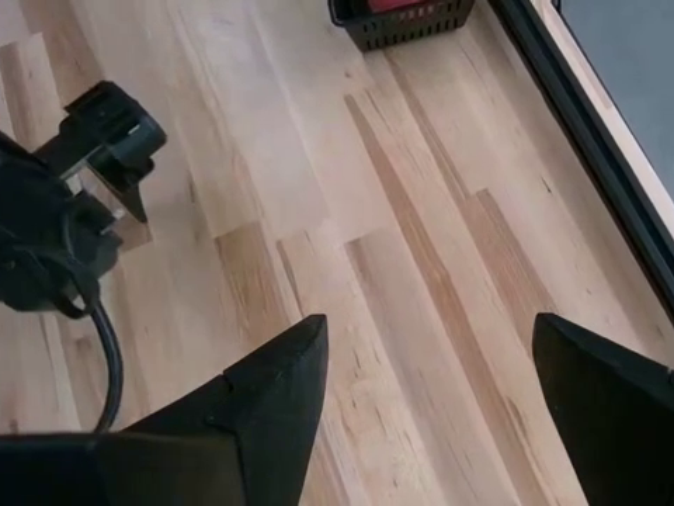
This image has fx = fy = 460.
Relative to the jaws, the side-to-side position of the black basket at column 400, row 26 is 0.5 centimetres to the left.
Only counting the approach direction, the black basket at column 400, row 26 is forward of the fingertip plane by 28.1 centimetres.
